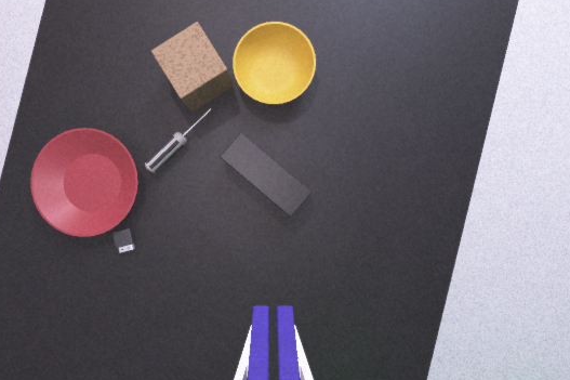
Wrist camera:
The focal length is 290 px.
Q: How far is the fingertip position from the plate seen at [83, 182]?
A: 41.8 cm
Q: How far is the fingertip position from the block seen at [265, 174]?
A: 27.6 cm
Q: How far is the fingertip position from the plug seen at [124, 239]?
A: 36.1 cm
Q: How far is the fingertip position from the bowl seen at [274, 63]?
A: 38.9 cm
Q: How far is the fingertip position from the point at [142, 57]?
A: 44.8 cm
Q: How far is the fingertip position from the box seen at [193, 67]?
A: 34.5 cm
